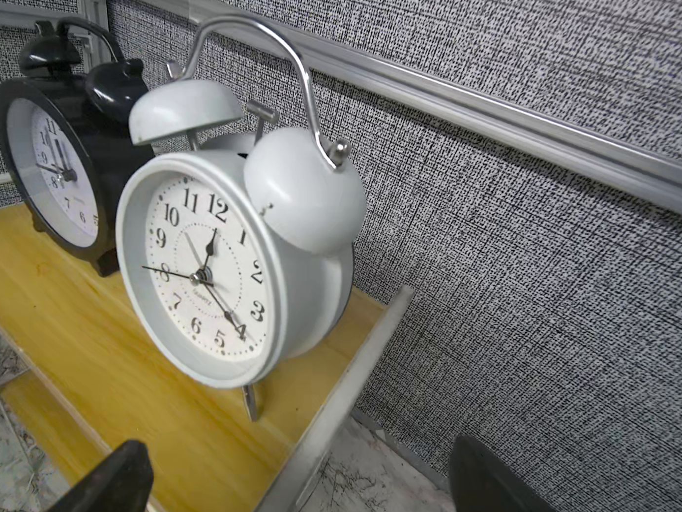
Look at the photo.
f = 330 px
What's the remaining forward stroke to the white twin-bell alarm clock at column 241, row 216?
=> 2.0 inches
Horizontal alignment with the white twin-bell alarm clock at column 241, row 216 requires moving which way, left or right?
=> Left
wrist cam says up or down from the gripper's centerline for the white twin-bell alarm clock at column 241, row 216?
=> Up
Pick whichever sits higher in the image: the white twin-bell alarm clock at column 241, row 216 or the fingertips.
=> The white twin-bell alarm clock at column 241, row 216
